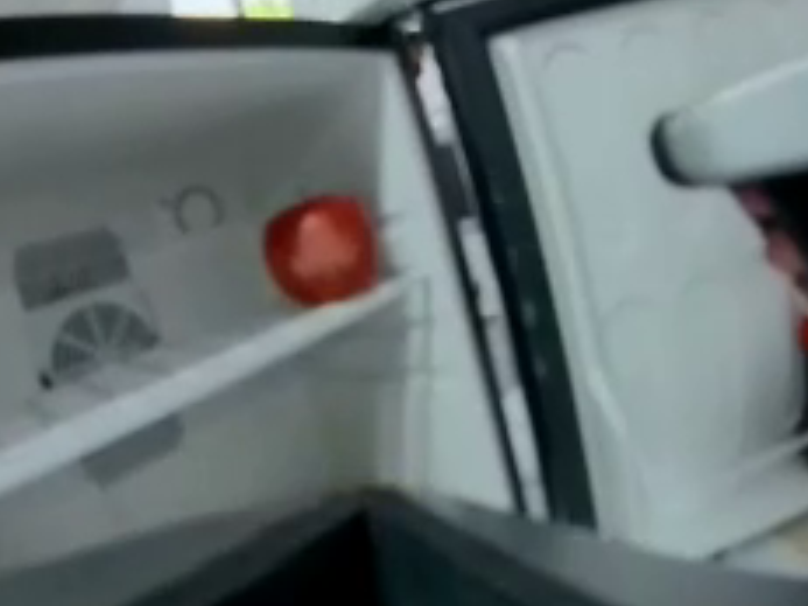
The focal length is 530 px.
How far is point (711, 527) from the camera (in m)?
0.30
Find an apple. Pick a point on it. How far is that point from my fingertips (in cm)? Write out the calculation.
Where the fingertips would meet: at (395, 473), depth ≈ 11.0 cm
Apple: at (320, 250), depth ≈ 32.7 cm
Ahead = object depth - fingertip depth = 32.7 - 11.0 = 21.7 cm
Right of the fingertips ≈ -3.2 cm
Down from the fingertips ≈ -4.1 cm
Total distance = √(ahead² + right² + down²) = √(21.7² + (-3.2)² + (-4.1)²) = 22.3 cm
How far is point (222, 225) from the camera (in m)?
0.48
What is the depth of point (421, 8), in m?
0.33
